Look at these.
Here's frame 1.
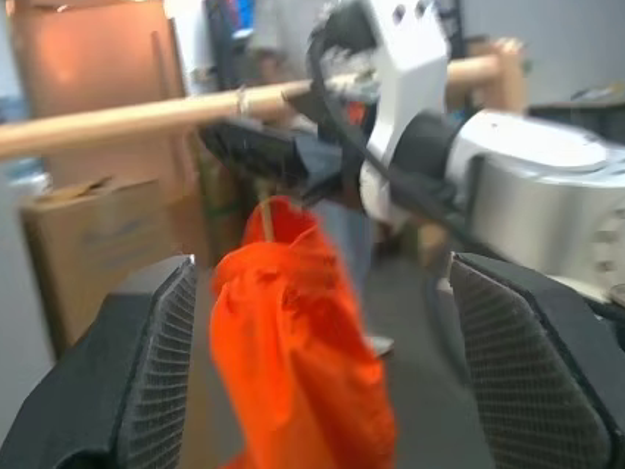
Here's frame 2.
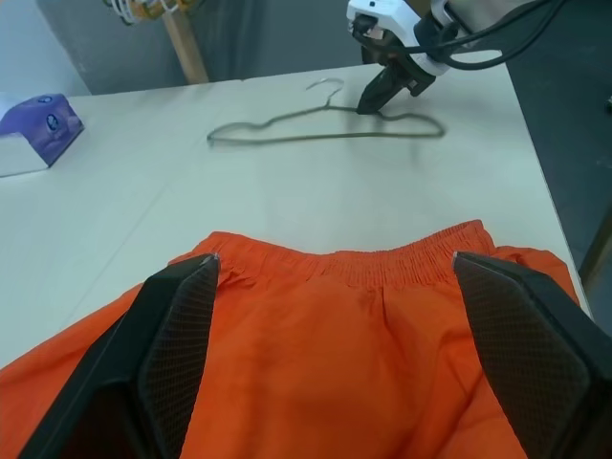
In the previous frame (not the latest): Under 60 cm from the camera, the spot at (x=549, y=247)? Yes.
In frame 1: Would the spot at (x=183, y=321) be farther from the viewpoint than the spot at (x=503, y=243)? No.
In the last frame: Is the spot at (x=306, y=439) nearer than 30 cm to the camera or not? Yes.
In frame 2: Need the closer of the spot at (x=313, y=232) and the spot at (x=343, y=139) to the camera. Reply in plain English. The spot at (x=313, y=232) is nearer the lens.
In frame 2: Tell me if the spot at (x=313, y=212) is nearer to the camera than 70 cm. Yes.
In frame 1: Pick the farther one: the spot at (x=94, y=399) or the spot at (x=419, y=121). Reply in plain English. Looks like the spot at (x=419, y=121).
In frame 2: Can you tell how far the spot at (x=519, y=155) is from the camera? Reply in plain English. Its depth is about 34.2 cm.
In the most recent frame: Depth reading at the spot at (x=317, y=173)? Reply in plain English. About 38.9 cm.
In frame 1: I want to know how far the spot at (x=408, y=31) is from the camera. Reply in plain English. Depth: 26.0 cm.
